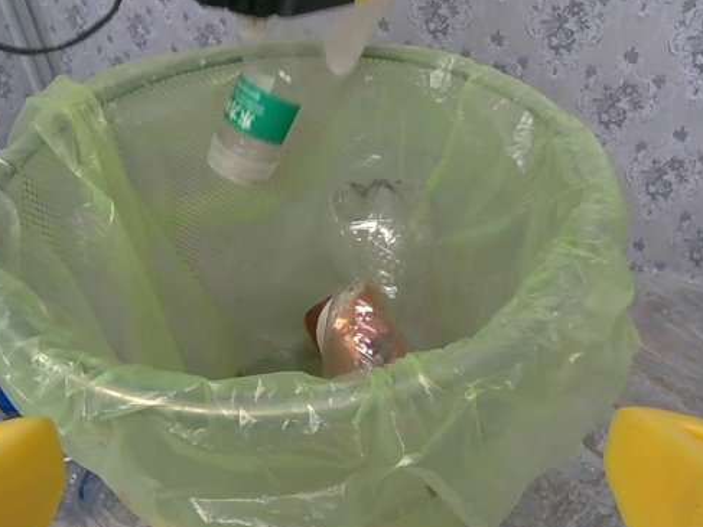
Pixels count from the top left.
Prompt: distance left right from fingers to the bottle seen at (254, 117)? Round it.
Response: left: 4 centimeters

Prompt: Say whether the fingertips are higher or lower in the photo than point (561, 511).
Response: higher

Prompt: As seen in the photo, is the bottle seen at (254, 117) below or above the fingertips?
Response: above

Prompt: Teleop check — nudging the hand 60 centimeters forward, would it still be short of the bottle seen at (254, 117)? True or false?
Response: false

